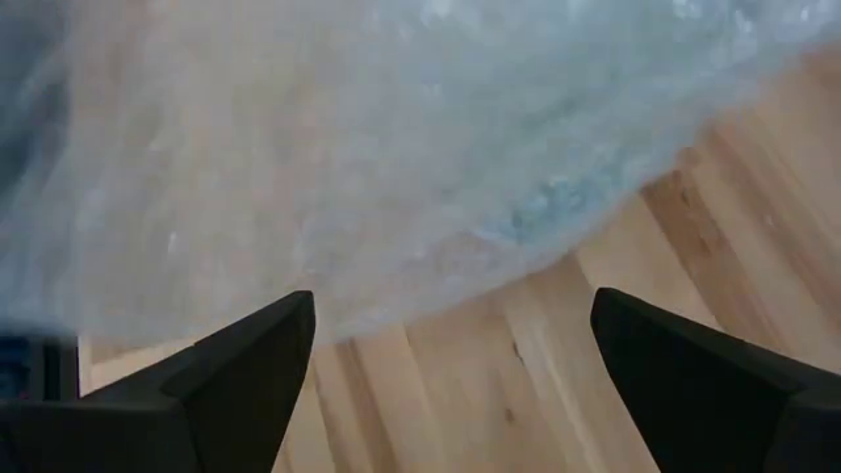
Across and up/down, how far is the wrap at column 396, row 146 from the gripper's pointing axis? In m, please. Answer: Left by 0.024 m; up by 0.022 m
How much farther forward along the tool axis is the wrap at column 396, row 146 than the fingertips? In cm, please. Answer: About 13.1 cm
